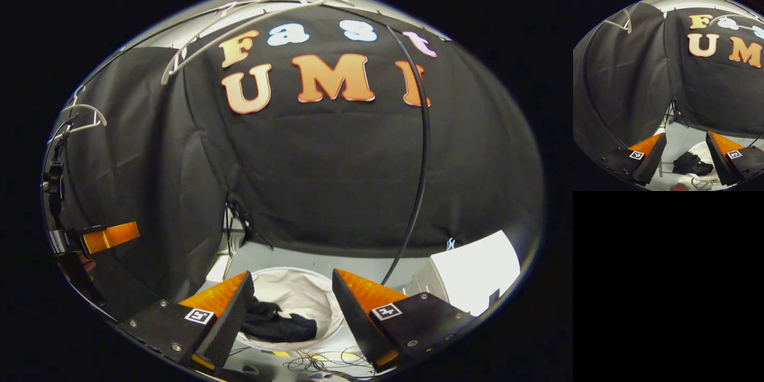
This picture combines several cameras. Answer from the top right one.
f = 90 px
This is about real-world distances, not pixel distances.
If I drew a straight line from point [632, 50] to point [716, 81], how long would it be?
85.3 cm
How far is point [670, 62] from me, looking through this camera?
91.9 cm
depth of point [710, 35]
59.6 cm
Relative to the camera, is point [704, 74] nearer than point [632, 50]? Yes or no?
No
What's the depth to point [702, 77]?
81.7 cm
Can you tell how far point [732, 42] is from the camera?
52.6 cm
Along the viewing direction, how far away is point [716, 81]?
74.9 cm
